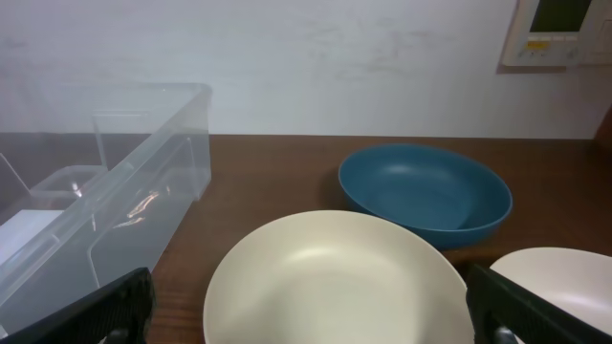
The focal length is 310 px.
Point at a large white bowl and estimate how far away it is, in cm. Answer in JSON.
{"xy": [330, 278], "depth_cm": 30.3}
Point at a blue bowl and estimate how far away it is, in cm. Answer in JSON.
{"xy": [413, 184], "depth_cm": 45.6}
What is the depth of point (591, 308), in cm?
26.7
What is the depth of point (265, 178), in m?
0.480
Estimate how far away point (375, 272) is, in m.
0.304
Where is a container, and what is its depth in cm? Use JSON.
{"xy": [105, 152], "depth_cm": 48.4}
